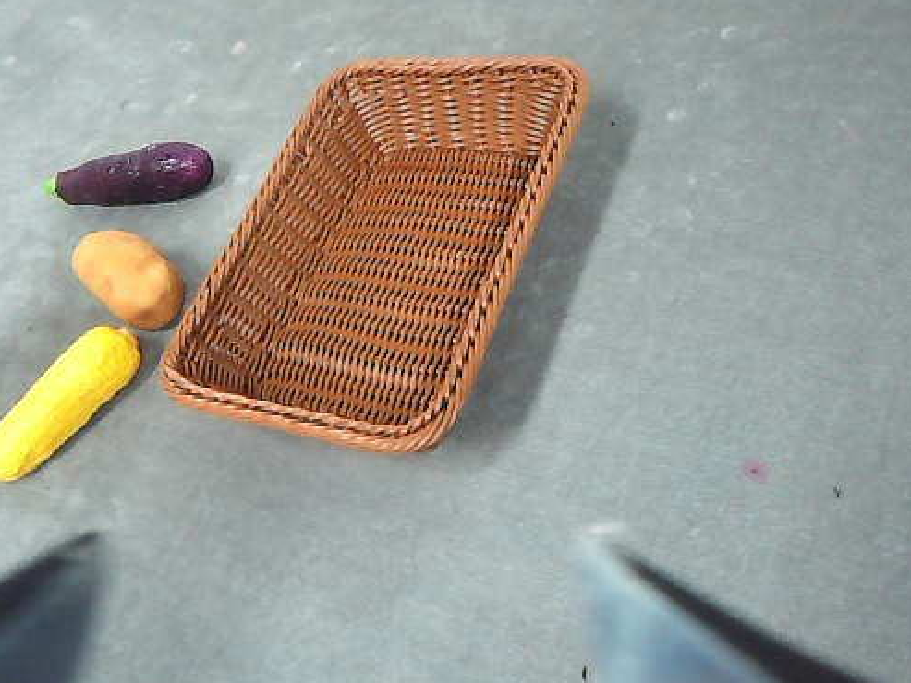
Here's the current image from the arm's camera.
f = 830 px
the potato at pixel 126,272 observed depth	57.9 cm
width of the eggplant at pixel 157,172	4.0 cm
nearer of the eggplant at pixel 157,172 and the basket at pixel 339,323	The basket
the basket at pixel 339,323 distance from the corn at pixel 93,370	16.7 cm
